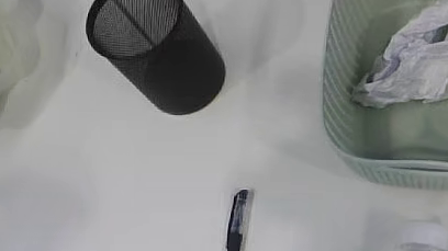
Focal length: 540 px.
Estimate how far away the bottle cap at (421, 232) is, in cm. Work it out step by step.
True size ≈ 3.1 cm
Edges: (403, 230), (447, 237)
Apparent size = sqrt((447 - 403)^2 + (237 - 230)^2) = 45 px
Depth = focal length * true size / apparent size = 540 * 3.1 / 45 = 37.2 cm
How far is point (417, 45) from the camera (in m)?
0.425
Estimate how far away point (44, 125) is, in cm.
54.5
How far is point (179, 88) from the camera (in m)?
0.468
